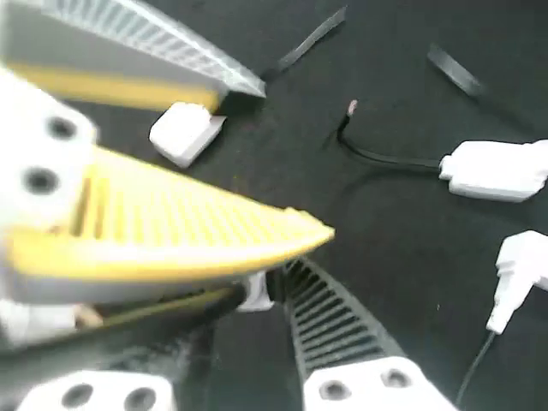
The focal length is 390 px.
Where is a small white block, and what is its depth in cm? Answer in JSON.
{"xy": [184, 133], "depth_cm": 25.4}
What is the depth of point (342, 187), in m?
0.261
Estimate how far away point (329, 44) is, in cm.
30.5
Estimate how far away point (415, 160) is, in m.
0.267
